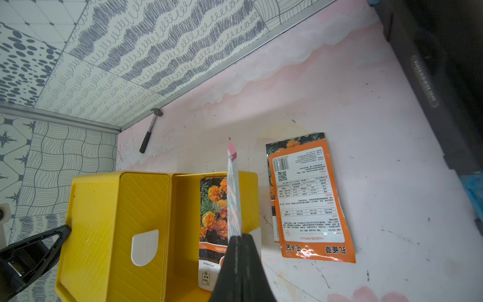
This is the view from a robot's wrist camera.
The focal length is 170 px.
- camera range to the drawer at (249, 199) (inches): 10
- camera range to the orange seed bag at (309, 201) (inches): 11
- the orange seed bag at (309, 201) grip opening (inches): 4
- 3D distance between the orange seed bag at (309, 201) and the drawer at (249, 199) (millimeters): 113
